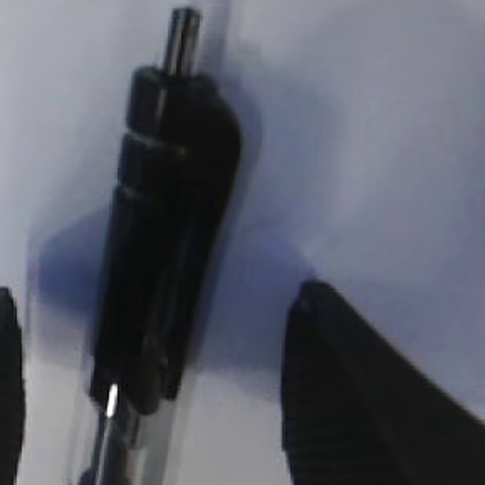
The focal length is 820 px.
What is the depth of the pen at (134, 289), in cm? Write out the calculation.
True size ≈ 1.4 cm
Endpoints: (100, 283), (199, 301)
Size in the image = √((199 − 100)² + (301 − 283)²) = 101 px
Distance = focal length × true size / size in the image = 820 × 1.4 / 101 = 11.4 cm
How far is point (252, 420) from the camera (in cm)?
12.6
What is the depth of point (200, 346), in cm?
12.4
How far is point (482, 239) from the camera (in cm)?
11.2
